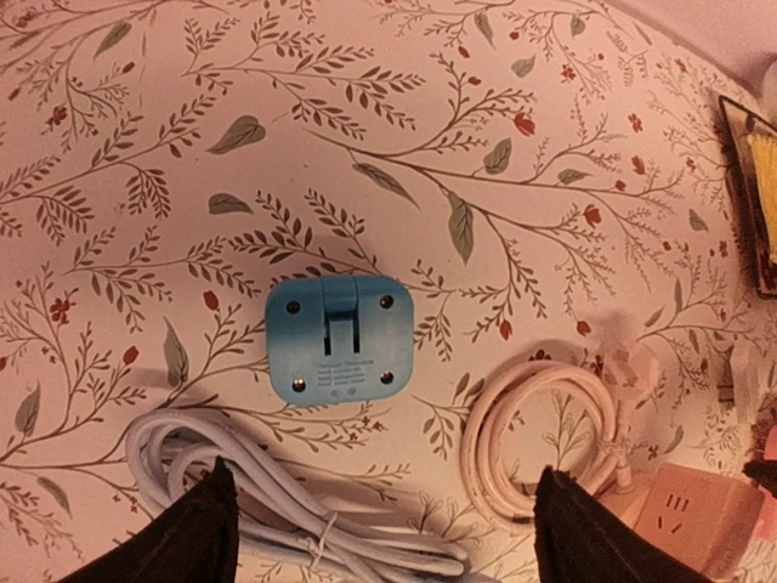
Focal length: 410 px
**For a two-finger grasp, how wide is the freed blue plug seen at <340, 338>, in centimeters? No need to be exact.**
6

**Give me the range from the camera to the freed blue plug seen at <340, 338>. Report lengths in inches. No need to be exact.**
7

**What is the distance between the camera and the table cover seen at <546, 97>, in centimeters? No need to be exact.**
25

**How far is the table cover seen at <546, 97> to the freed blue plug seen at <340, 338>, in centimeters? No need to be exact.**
21

